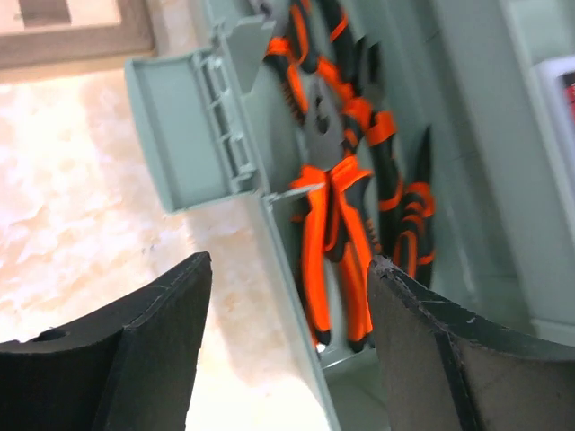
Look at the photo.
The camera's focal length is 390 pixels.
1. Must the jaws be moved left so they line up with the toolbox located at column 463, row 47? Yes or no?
No
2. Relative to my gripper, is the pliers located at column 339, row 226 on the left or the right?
Right
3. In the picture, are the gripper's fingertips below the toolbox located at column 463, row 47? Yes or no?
Yes
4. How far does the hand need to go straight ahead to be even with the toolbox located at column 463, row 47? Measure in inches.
5.7 inches
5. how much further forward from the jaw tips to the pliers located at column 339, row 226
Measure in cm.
9.5 centimeters
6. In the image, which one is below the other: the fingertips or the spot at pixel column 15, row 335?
The spot at pixel column 15, row 335
